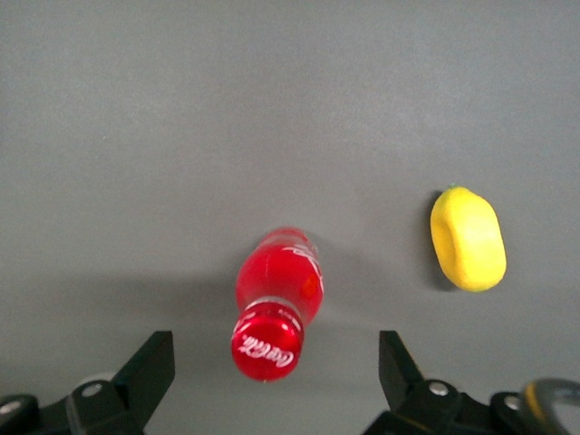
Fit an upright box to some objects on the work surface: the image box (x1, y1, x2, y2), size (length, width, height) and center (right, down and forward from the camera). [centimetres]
- red coca-cola bottle: [231, 227, 324, 382], [4.2, 3.8, 19.9], [-0.5, 2.9, 21.5] cm
- yellow mango: [430, 186, 507, 292], [8.3, 4.3, 4.6], [14.4, 1.6, 29.0] cm

